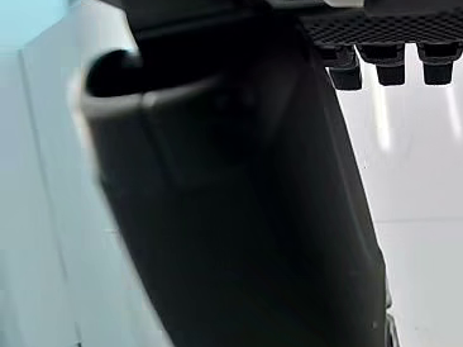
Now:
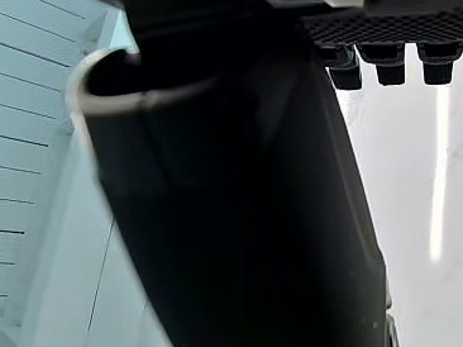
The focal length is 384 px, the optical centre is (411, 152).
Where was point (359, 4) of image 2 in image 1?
on the gripper
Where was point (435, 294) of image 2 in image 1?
[400, 171]
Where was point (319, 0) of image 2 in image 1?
on the gripper
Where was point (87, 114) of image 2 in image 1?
on the gripper
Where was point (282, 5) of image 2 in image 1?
on the gripper
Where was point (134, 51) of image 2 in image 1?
on the gripper
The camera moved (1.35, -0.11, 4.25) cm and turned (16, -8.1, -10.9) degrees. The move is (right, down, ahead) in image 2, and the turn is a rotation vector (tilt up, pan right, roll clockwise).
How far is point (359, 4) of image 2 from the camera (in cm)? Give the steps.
In image 1: it moves with the camera, so can't triangulate
Depth ≈ 6.8 cm
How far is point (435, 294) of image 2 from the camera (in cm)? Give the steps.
In image 1: (400, 171)
Lens distortion: small
Corrected for the turn = (400, 171) rotated by (-16, 8.1, 10.9) degrees = (441, 286)
Parallax in y = 286 - 294 = -8 px, too small to triangulate
Depth ≈ 73.5 cm
